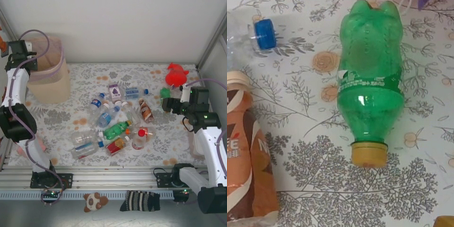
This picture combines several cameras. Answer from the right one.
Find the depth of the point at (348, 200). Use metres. That's 0.316 m.
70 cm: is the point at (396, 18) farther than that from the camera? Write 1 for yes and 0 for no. 0
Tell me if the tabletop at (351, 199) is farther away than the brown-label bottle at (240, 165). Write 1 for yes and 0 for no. 1
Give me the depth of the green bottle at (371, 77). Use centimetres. Maybe 29.4 cm.
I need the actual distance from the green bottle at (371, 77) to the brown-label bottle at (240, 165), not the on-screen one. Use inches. I get 5.4 in.
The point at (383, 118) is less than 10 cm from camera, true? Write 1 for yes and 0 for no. 0
